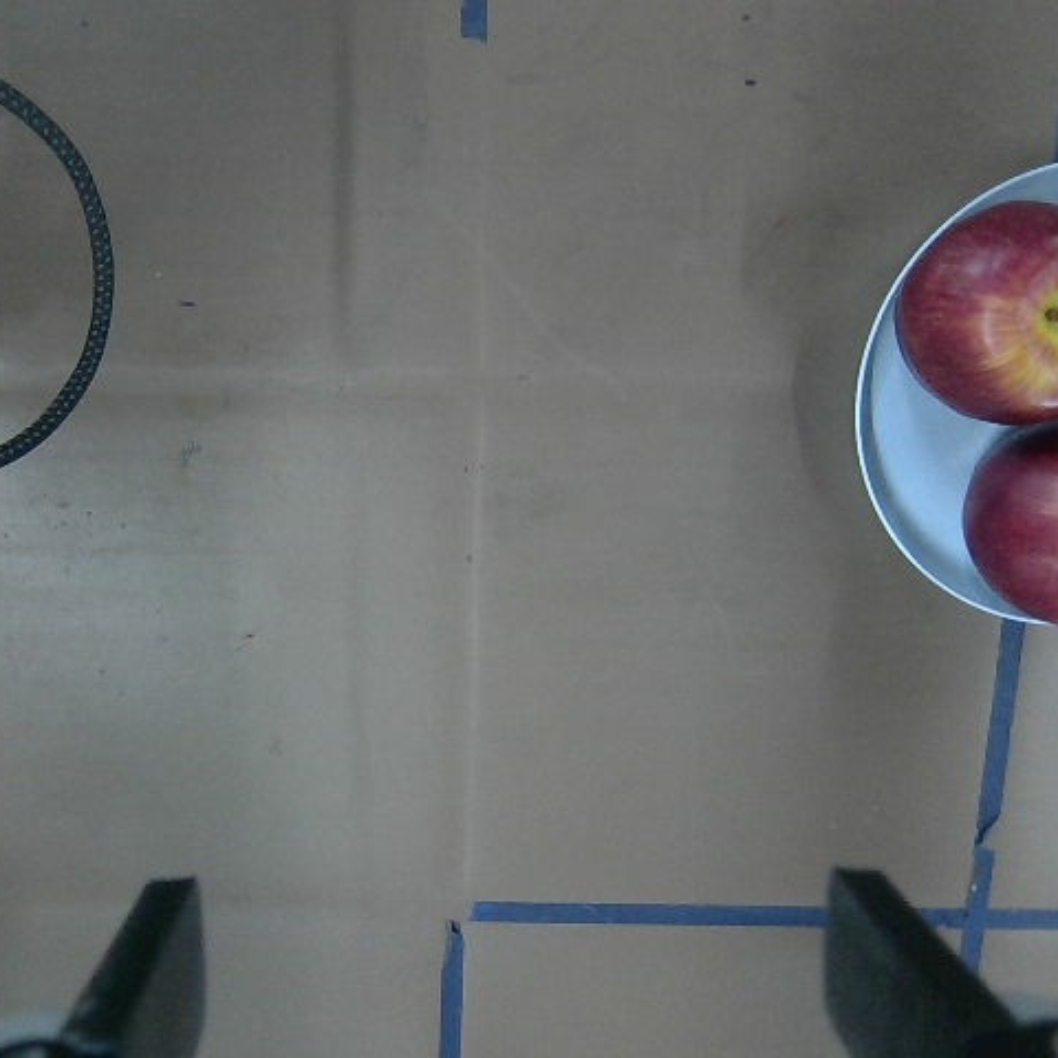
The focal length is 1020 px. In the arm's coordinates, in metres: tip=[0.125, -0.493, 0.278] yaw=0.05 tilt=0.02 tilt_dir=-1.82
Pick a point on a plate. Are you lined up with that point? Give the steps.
Plate: at (920, 450)
Spot straight below the gripper: (468, 593)
Gap right in the image: about 0.179 m
Gap up in the image: about 0.056 m
Image right, in the arm's axes = (cos(yaw), sin(yaw)) = (cos(0.05), sin(0.05)) = (0.999, 0.050)
Image up, in the arm's axes = (-sin(yaw), cos(yaw)) = (-0.050, 0.999)
Move = gap right * image right + gap up * image up = 0.179 * (0.999, 0.050) + 0.056 * (-0.050, 0.999) = (0.176, 0.065) m
New position = tip + move = (0.125, -0.493) + (0.176, 0.065) = (0.301, -0.428) m
Distance to move = sqrt(0.176^2 + 0.065^2) = 0.188 m
Lined up (within 0.02 m)? 0.188 >= 0.02, so no
